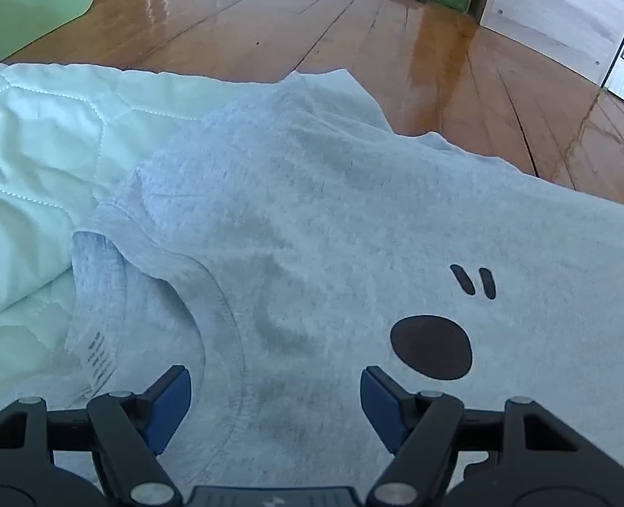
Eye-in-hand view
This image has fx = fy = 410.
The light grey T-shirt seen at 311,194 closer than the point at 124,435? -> Nope
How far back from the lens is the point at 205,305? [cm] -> 20.1 cm
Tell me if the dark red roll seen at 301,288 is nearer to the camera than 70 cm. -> I can't spot any dark red roll.
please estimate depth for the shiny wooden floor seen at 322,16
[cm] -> 70.6 cm
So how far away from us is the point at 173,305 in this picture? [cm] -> 19.8 cm
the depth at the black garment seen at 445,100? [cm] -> No black garment in view, so I can't say.
